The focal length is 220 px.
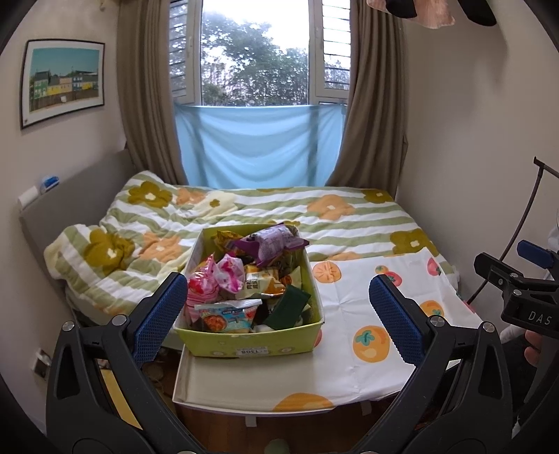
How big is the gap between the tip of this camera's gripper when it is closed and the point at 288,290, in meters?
0.269

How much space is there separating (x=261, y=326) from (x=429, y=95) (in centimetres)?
151.5

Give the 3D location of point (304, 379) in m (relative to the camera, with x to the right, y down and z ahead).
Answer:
(0.047, 0.310, 0.316)

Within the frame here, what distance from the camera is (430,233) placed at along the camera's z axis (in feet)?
3.655

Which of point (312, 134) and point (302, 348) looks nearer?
point (302, 348)

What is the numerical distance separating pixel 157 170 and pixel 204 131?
48.7 cm

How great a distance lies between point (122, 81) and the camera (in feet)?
3.498

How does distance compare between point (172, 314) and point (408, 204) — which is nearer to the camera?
point (172, 314)

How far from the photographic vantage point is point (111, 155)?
1161 millimetres

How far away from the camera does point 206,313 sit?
326mm

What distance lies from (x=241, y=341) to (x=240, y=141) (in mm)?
1533

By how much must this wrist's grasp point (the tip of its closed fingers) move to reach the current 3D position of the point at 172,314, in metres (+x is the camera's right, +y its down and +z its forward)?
(-0.053, 0.016, -0.040)

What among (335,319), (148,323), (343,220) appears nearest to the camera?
(148,323)

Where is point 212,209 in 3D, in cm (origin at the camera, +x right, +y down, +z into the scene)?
(-39.4, -2.7, 124.2)

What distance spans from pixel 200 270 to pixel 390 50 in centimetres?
174.2

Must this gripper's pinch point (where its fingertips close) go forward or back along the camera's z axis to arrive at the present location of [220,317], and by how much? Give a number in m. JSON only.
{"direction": "forward", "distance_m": 0.199}

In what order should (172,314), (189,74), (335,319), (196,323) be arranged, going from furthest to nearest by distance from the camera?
1. (189,74)
2. (335,319)
3. (196,323)
4. (172,314)

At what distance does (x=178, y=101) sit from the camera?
1.413 m

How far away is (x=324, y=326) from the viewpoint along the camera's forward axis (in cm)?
42.6

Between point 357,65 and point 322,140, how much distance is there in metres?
0.665

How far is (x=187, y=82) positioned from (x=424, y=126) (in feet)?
5.731

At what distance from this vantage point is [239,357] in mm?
356

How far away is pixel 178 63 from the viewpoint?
1.261 meters

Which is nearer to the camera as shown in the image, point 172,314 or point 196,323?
point 172,314

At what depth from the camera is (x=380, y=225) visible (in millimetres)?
1099

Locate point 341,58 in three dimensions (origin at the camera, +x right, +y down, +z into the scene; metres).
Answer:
(0.490, -1.224, 1.334)

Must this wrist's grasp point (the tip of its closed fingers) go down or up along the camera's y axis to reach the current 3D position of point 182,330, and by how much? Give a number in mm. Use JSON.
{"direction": "down", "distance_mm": 153}
